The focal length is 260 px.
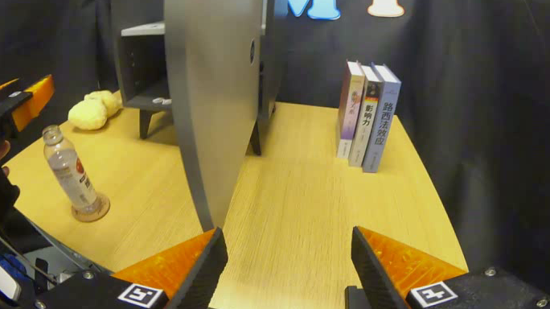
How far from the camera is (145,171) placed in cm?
50.3

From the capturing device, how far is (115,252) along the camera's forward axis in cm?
33.7

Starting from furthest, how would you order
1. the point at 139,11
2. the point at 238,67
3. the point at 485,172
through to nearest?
the point at 485,172 > the point at 139,11 > the point at 238,67

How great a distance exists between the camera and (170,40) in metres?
0.142

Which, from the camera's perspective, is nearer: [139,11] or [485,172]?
[139,11]

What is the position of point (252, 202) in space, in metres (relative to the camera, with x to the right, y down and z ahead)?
(-0.043, 0.102, 0.470)

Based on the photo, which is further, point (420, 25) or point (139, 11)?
point (420, 25)

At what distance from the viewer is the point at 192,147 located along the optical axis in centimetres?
19.3

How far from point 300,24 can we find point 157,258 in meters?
1.007

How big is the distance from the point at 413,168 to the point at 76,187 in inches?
27.85

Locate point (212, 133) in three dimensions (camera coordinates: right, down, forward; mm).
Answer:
(-58, -20, 233)

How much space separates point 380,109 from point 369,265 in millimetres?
414

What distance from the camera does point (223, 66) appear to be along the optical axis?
0.789 feet

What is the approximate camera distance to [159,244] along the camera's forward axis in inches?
14.51

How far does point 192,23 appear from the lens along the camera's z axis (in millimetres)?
147

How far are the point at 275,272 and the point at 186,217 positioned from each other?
185 mm

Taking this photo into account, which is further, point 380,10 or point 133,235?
point 380,10

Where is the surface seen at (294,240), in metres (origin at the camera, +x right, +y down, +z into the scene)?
(0.030, 0.161, 0.403)

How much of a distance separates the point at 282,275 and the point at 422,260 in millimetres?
293

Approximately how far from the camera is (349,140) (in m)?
0.560

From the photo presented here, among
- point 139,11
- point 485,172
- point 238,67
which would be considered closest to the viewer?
point 238,67

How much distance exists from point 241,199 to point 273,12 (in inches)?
16.05

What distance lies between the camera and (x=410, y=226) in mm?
420
